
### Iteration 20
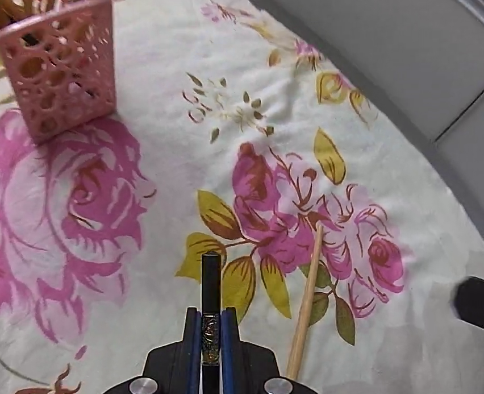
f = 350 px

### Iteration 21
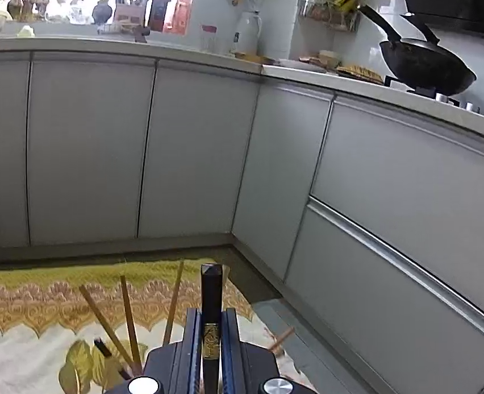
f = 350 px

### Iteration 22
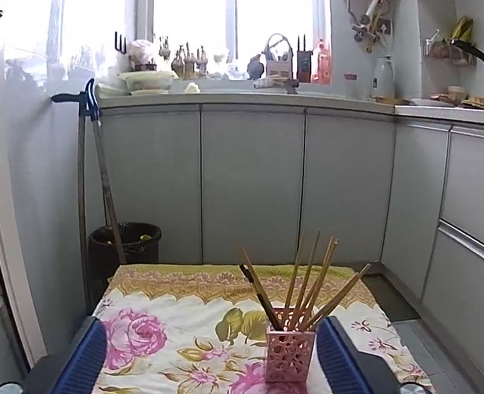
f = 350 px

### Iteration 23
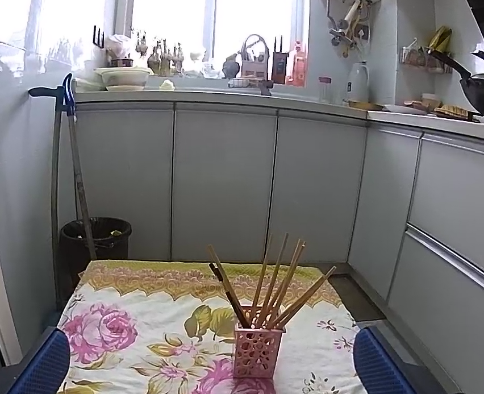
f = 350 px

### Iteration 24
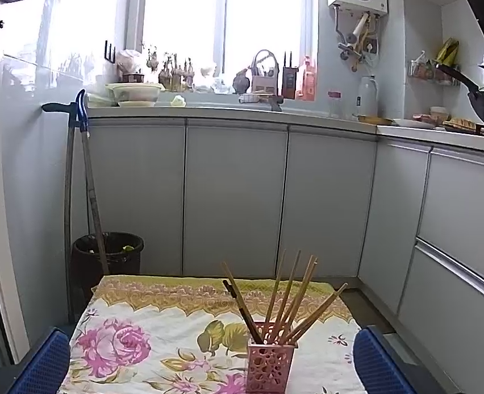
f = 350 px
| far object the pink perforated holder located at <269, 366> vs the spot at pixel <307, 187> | spot at pixel <307, 187> |
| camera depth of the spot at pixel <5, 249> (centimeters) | 49 |
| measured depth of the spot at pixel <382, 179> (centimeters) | 139 |
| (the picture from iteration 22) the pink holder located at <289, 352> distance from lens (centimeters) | 48 |
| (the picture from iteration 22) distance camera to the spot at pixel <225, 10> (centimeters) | 185 |
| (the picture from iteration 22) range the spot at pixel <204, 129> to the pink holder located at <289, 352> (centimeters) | 100 |
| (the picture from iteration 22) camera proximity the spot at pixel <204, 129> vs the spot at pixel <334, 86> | spot at pixel <204, 129> |
